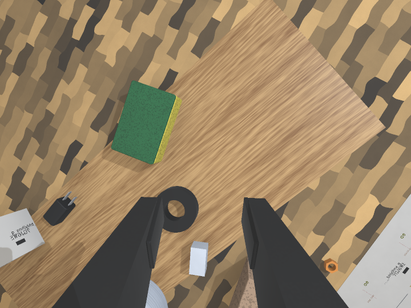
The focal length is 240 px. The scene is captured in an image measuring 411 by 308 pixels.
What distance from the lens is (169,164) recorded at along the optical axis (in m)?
0.373

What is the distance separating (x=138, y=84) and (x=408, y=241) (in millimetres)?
1256

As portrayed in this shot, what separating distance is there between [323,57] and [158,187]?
309 mm

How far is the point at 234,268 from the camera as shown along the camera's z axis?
0.369 metres

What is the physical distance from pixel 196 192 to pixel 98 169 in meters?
0.169

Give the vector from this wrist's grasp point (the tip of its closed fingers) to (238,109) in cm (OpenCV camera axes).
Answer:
(5.0, -8.9, 25.4)

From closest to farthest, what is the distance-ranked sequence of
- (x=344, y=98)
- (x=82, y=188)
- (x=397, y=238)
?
(x=344, y=98) → (x=82, y=188) → (x=397, y=238)

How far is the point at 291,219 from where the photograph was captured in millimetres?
352

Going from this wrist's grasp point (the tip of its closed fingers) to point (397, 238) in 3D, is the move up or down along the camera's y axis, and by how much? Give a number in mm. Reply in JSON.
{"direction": "down", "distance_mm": 338}

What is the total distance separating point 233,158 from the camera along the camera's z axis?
1.175 ft

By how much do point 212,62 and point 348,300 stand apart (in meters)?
1.228

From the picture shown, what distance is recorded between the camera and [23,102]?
404 mm

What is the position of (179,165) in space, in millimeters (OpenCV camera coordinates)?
(-42, 18, 371)

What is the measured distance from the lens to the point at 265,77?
34.4 centimetres

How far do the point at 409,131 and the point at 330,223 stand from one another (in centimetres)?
16.5

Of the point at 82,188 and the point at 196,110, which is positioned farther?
the point at 82,188

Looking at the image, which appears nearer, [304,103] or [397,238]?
[304,103]

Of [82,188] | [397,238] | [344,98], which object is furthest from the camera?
[397,238]

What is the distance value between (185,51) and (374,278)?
4.052ft

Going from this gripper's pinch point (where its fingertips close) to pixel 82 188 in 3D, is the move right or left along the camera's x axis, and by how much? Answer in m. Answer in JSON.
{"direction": "left", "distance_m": 0.206}

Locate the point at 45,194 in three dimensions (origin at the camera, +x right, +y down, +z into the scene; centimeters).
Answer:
(-27.6, 7.0, 40.9)

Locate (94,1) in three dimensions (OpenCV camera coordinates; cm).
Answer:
(-17.6, -24.1, 37.5)

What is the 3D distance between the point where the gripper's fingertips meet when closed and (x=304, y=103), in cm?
29.5

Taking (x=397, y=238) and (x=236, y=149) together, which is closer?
(x=236, y=149)

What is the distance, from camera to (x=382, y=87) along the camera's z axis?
32.3 centimetres

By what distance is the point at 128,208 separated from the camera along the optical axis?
38.8cm

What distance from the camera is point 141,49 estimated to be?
0.369 metres
